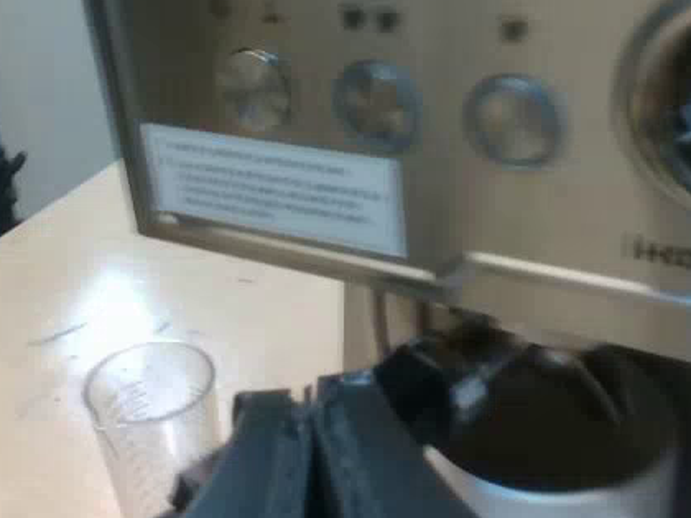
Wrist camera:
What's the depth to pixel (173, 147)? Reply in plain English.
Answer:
Close to 25.4 cm.
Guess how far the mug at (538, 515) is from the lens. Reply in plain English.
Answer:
29.2 cm.
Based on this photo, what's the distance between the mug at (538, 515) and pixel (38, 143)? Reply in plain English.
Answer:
Best guess: 134.4 cm.
